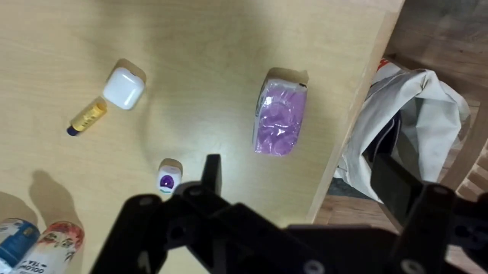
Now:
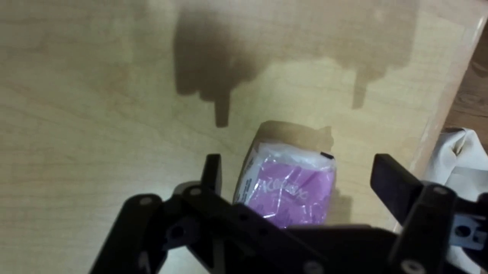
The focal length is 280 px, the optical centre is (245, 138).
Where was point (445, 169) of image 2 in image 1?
[403, 97]
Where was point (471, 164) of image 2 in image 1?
[431, 96]
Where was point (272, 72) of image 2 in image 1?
[274, 42]
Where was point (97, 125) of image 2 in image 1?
[193, 71]
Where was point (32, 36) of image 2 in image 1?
[167, 31]
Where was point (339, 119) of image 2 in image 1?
[311, 66]
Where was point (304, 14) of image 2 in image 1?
[290, 12]
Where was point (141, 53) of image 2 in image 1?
[212, 36]
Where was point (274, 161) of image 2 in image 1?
[274, 87]
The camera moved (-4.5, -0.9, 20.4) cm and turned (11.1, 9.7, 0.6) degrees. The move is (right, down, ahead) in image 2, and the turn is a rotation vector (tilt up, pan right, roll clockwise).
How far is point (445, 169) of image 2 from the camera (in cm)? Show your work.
Match in image 1: (403, 97)
Lens distortion: small
With the camera's turn undone = (403, 97) rotated by (-11.1, -9.7, -0.6) degrees = (344, 151)
Disparity in x = 344 - 445 = -101 px
Pixels from centre = 344 - 245 = 99 px
Depth = (focal length × move right - pixels from centre × move ahead) / disparity = (280 × (-4.5) - 99 × 20.4) / (-101) = (-1260 - 2019.6) / (-101) = -3279.6 / (-101) = 32.5 cm
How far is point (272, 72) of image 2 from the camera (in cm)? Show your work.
Match in image 1: (274, 42)
Lens distortion: small
With the camera's turn undone = (274, 42) rotated by (-11.1, -9.7, -0.6) degrees = (225, 100)
Disparity in x = 225 - 272 = -47 px
Pixels from centre = 225 - 245 = -20 px
Depth = (focal length × move right - pixels from centre × move ahead) / disparity = (280 × (-4.5) - (-20) × 20.4) / (-47) = (-1260 - (-408)) / (-47) = -852 / (-47) = 18.1 cm
